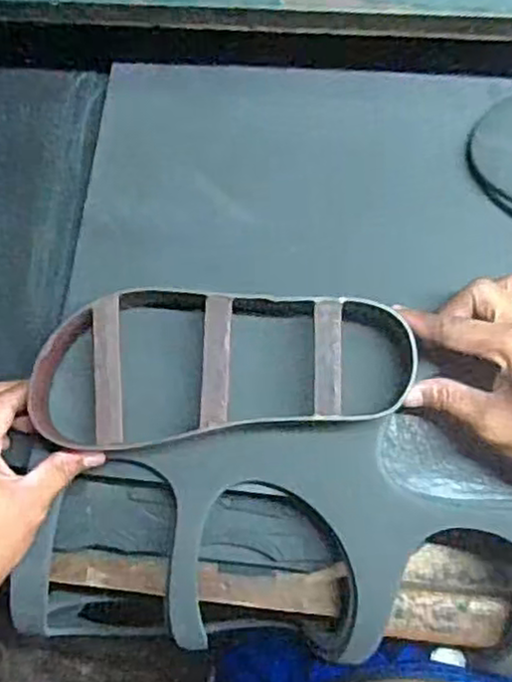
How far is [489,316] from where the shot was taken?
0.45 metres

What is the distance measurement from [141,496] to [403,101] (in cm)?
33.4

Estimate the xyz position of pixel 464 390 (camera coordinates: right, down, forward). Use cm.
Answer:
(12.8, 3.1, 44.7)

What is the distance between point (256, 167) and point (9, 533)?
1.000 ft

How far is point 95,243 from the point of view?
50.6 cm

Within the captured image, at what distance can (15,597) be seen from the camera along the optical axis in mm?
477

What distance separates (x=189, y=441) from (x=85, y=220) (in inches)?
6.90

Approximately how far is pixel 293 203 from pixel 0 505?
0.29 metres

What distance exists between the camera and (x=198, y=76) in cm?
50.5

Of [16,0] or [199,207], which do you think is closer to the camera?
[16,0]

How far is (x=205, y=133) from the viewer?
1.682ft

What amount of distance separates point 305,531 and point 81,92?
364 mm

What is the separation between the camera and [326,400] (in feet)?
1.46

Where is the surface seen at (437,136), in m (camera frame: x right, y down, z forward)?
(0.123, -0.139, 0.505)

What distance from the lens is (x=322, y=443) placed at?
1.551 feet

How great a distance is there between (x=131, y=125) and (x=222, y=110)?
0.07 m

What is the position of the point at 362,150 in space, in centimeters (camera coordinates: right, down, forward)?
(7.4, -13.4, 51.8)

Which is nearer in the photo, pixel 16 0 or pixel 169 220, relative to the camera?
pixel 16 0

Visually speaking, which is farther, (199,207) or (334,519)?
(199,207)

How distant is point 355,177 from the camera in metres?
0.52

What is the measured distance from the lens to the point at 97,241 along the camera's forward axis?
0.51 m
